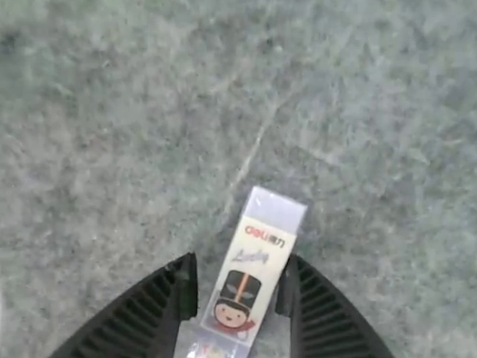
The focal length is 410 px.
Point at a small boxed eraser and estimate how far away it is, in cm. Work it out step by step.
Location: (265, 233)
Edges: (216, 282), (268, 303)
Span in pixels = √((268 - 216)² + (303 - 282)²) = 56 px
Physical span ≈ 1.6 cm
Depth = focal length · physical span / span in pixels = 410 · 1.6 / 56 = 11.7 cm
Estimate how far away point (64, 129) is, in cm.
13.2
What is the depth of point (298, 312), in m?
0.103
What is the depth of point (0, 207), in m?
0.136
